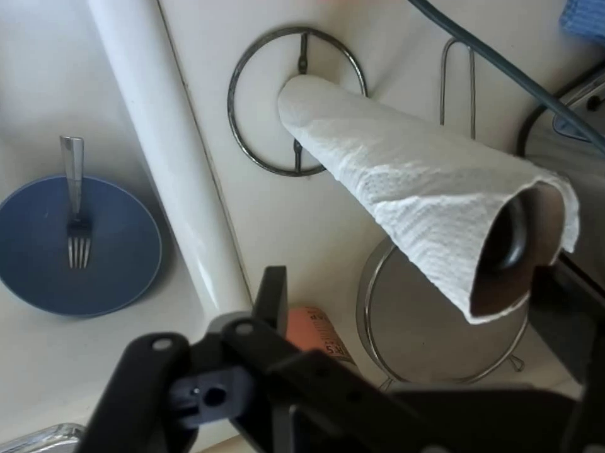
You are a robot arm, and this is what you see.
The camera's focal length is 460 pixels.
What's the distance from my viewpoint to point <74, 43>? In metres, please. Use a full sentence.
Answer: From the lens, point <74, 43> is about 0.490 m away.
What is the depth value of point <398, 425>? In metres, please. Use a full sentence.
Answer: Seen from the camera, point <398, 425> lies at a depth of 0.074 m.
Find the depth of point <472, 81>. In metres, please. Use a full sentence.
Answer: Point <472, 81> is at a depth of 0.431 m.
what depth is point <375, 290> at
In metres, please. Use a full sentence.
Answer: The distance from the camera to point <375, 290> is 0.454 m.
